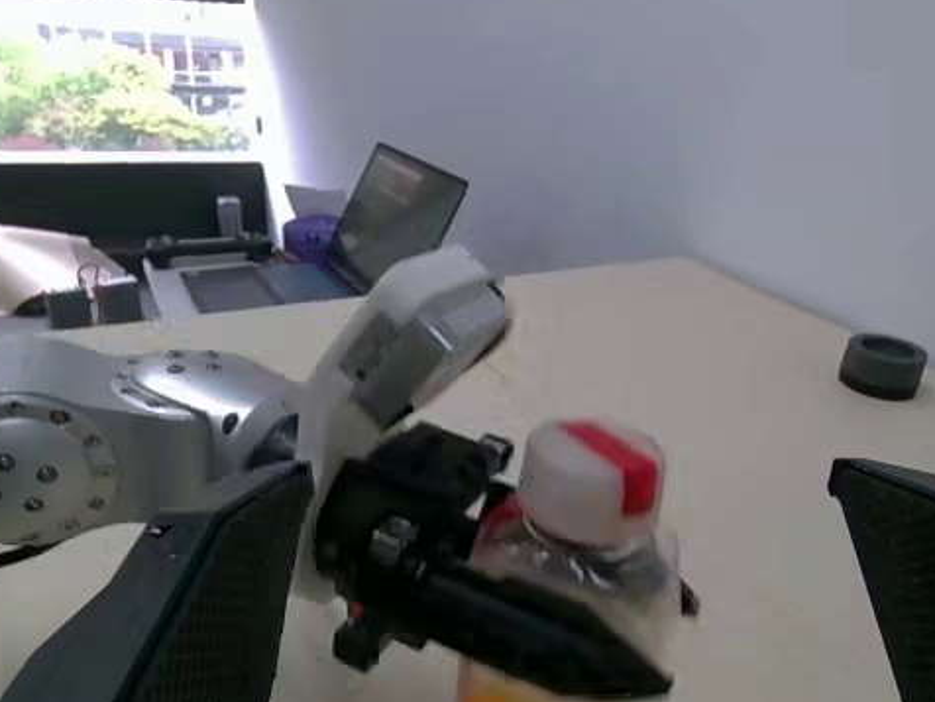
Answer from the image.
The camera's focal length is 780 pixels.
Distance from the bottle at <607, 559> to the cap at <590, 482> in millimeters? 22 millimeters
From this photo, how wide is the cap at <590, 482> in millimeters? 35 millimeters
Guess how far the bottle is from the lens. Give it in millimeters. 197 millimeters
